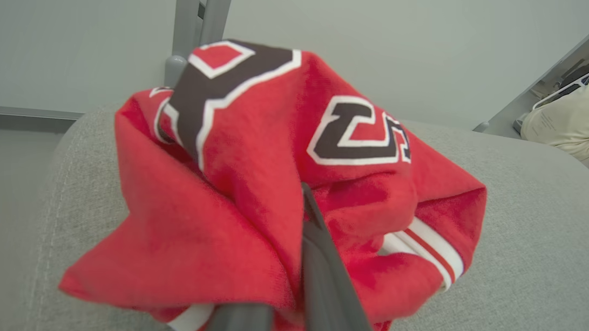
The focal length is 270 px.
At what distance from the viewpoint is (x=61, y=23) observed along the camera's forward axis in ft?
1.28

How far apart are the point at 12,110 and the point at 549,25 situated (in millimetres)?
1139

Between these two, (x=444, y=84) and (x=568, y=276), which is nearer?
(x=568, y=276)

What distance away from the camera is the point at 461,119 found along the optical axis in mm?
799

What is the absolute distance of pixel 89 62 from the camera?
17.32 inches

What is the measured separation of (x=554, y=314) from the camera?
210mm

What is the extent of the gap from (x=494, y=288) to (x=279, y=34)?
491 millimetres

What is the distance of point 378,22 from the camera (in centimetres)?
54.1

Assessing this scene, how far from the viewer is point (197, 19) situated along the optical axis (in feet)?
1.47

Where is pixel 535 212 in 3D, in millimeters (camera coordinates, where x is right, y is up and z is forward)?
(277, -54, 306)

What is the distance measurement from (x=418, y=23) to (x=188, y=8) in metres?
0.44

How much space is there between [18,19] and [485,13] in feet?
2.74

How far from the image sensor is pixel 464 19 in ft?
1.89

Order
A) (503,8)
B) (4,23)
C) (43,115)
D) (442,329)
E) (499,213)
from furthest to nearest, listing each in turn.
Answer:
(503,8), (43,115), (4,23), (499,213), (442,329)

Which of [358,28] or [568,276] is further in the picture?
[358,28]

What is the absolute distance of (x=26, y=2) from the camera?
0.36 meters

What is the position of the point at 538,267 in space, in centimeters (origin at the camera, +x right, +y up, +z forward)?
(22.9, -9.5, 24.4)

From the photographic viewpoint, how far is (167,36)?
17.82 inches

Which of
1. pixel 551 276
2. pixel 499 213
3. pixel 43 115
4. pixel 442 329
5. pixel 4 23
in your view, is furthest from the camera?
pixel 43 115

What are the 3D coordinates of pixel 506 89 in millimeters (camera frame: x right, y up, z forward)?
(568, 205, 742)

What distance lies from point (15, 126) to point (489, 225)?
77.9 cm

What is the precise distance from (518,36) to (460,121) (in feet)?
0.80
